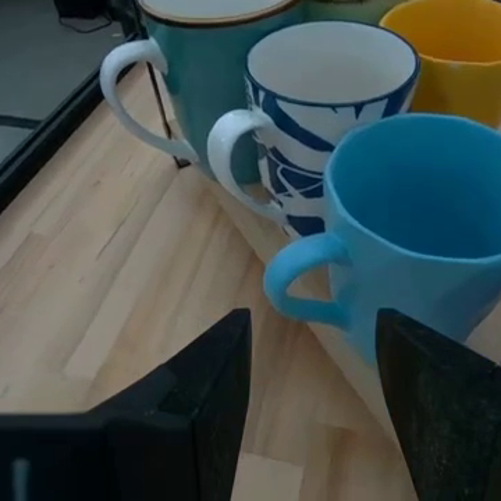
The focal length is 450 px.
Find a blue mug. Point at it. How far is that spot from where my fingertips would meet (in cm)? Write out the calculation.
Where the fingertips would meet: pixel (322, 333), depth: about 11.0 cm
Blue mug: pixel (441, 195), depth: about 21.6 cm
Ahead = object depth - fingertip depth = 21.6 - 11.0 = 10.6 cm
Right of the fingertips: about 6.7 cm
Down from the fingertips: about -4.8 cm
Straight-line distance = sqrt(ahead^2 + right^2 + down^2) = sqrt(10.6^2 + 6.7^2 + (-4.8)^2) = 13.4 cm
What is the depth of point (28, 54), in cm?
251.8
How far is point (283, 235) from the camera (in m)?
0.278
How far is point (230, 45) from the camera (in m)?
0.232
